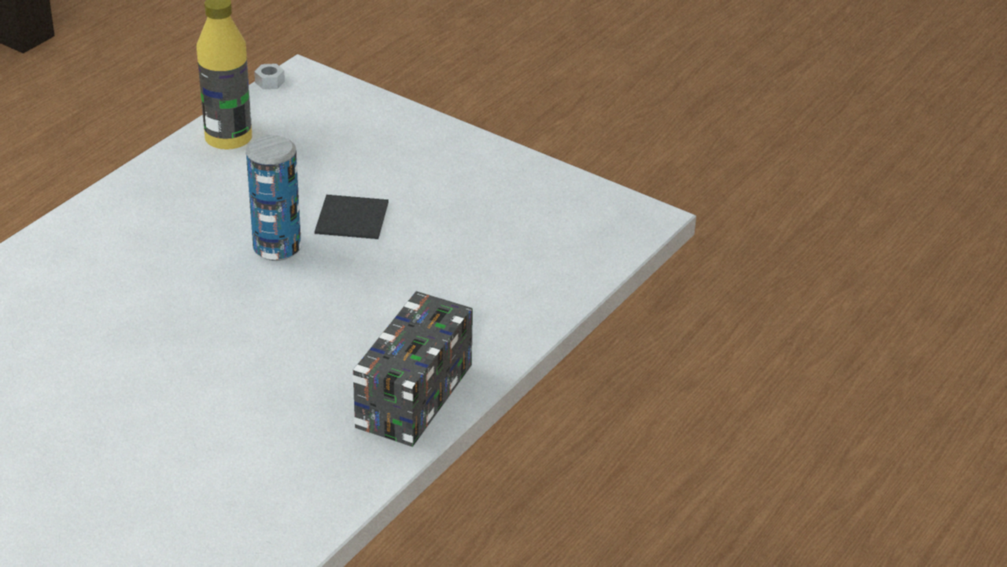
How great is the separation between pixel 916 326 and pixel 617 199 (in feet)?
4.048

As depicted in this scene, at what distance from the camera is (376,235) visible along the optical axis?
79.85 inches

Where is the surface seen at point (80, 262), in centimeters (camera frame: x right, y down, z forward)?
(-45.9, -2.3, 198.3)

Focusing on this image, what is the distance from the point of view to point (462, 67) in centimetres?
381.7

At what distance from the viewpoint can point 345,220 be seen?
2050mm

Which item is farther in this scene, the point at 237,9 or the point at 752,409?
the point at 237,9

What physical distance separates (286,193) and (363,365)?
28.1cm

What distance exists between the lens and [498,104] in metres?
3.707

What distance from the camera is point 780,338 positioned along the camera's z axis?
3.139m

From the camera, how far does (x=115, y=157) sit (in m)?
3.520

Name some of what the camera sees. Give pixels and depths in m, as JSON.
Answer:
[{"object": "tile", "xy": [352, 216], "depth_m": 2.055}, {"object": "can", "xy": [274, 197], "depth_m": 1.937}]

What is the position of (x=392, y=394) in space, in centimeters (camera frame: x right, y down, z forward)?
(-10.5, 10.6, 173.5)

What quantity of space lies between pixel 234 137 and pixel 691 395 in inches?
44.21

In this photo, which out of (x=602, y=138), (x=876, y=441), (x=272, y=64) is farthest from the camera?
(x=602, y=138)

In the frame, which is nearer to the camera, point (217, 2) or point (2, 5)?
point (217, 2)

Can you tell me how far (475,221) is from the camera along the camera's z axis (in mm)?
2061

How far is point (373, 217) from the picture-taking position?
6.742 ft

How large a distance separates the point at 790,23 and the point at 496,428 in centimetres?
147.5
